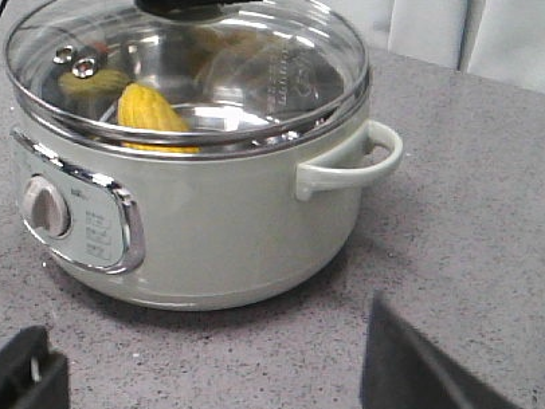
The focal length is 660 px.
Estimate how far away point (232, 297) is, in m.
0.410
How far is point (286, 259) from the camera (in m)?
0.406
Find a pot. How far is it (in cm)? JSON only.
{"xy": [191, 219], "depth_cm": 37.1}
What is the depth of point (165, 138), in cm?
35.0
